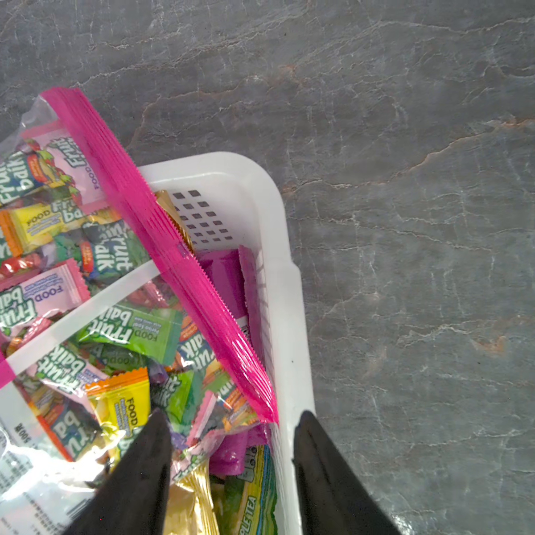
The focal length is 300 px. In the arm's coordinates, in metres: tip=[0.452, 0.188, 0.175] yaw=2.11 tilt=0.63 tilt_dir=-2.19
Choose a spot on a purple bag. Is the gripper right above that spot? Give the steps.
Purple bag: at (225, 278)
Spot straight below the gripper: (254, 394)
Gap right in the image ≈ -0.027 m
Gap up in the image ≈ 0.050 m
Image right, in the arm's axes = (cos(yaw), sin(yaw)) = (cos(2.11), sin(2.11)) = (-0.513, 0.858)
Image up, in the arm's axes = (-sin(yaw), cos(yaw)) = (-0.858, -0.513)
Move = gap right · image right + gap up · image up = -0.027 · (-0.513, 0.858) + 0.050 · (-0.858, -0.513) = (-0.029, -0.049) m
Goal = tip + move = (0.452, 0.188) + (-0.029, -0.049) = (0.423, 0.139) m
Length of the move = √((-0.029)² + (-0.049)²) = 0.057 m
Lined up (within 0.02 m)? 0.057 ≥ 0.02, so no
